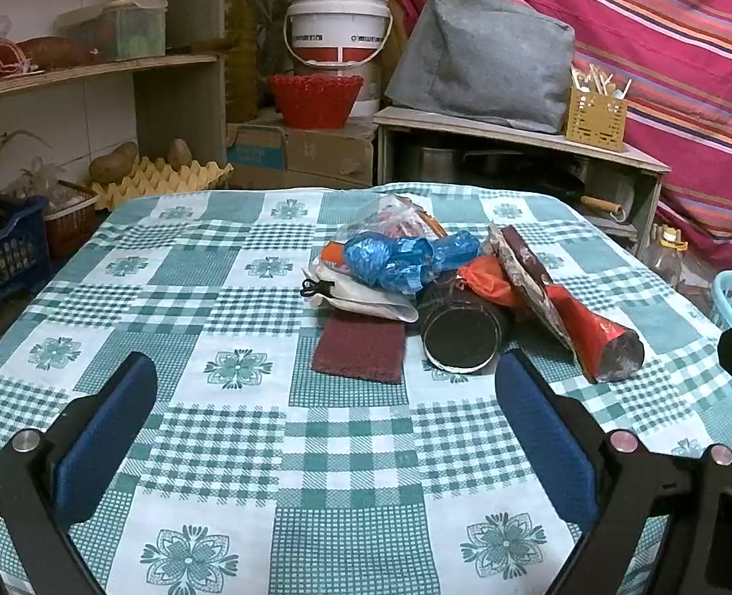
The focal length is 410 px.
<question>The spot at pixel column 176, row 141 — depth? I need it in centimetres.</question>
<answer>79.0cm.</answer>
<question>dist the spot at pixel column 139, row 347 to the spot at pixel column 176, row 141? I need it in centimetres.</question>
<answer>Around 67.4cm.</answer>
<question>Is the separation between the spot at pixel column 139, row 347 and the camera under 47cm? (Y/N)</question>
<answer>Y</answer>
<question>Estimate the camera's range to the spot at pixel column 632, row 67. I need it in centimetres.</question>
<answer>93.4cm.</answer>
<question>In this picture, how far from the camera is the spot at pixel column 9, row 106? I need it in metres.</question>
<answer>Estimated at 0.476m.</answer>
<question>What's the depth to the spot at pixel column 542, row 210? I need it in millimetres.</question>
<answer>About 585mm.</answer>
